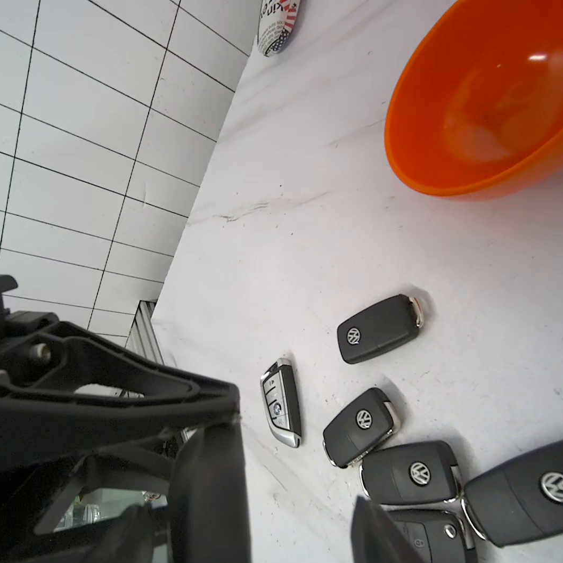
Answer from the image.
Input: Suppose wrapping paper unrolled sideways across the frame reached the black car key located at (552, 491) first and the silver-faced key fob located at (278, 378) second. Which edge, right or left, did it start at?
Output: right
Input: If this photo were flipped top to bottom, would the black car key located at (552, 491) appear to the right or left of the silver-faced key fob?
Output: right
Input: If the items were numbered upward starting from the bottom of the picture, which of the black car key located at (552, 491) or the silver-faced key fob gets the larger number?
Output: the silver-faced key fob
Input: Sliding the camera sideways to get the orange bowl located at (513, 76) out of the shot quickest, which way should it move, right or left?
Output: left
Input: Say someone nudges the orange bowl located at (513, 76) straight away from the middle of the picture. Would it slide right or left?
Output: right
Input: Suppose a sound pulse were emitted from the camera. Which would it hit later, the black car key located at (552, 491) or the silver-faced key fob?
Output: the silver-faced key fob
